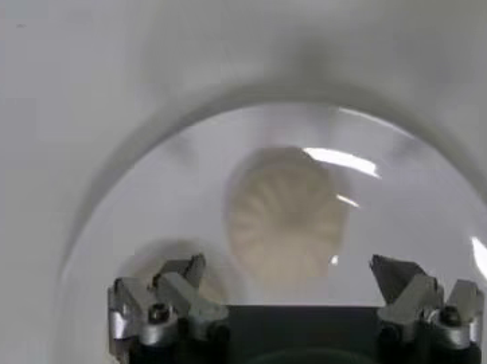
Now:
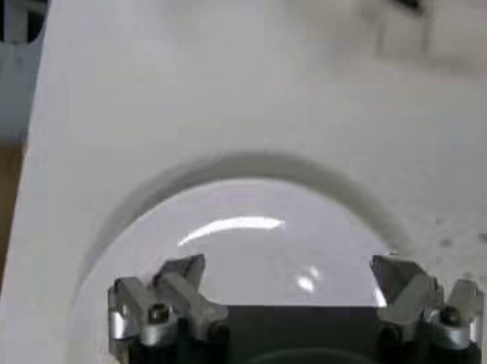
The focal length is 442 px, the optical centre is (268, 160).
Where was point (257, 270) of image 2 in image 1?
[296, 228]
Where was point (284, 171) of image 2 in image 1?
[324, 96]
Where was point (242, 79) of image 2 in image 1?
out of view
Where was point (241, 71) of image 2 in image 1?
out of view
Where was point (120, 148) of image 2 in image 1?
[106, 77]
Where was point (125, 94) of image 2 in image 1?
[109, 5]
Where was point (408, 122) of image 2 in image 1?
[480, 26]
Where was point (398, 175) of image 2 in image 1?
[472, 95]
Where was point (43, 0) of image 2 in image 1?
out of view
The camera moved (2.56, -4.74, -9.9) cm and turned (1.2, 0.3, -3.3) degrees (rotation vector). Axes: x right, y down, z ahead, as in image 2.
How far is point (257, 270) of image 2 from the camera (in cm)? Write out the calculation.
In image 1: (296, 228)
Lens distortion: small
Without the rotation = (296, 228) rotated by (-1.2, -0.3, 3.3) degrees = (290, 239)
Disparity in x = 290 − 257 = 33 px
Pixels from centre = 290 − 268 = 22 px
Depth = (focal length × move right − pixels from centre × move ahead) ÷ disparity = (442 × 2.56 − 22 × (-9.9)) ÷ 33 = (1131.52 − (-217.8)) ÷ 33 = 1349.32 ÷ 33 = 40.9 cm
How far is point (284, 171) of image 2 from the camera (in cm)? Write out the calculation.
In image 1: (324, 96)
Lens distortion: small
Without the rotation = (324, 96) rotated by (-1.2, -0.3, 3.3) degrees = (325, 109)
Disparity in y = 109 − 171 = -62 px
Pixels from centre = 109 − 160 = -51 px
Depth = (focal length × move down − pixels from centre × move ahead) ÷ disparity = (442 × (-4.74) − (-51) × (-9.9)) ÷ (-62) = (-2095.08 − 504.9) ÷ (-62) = -2599.98 ÷ (-62) = 41.9 cm
